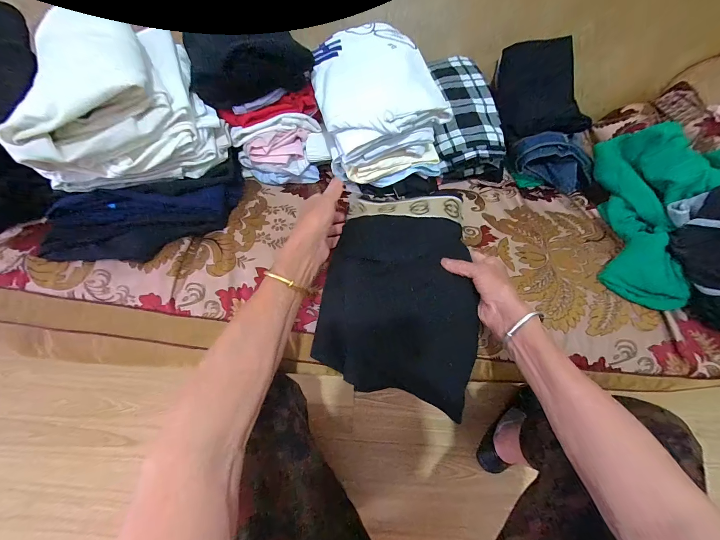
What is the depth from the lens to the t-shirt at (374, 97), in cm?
51.3
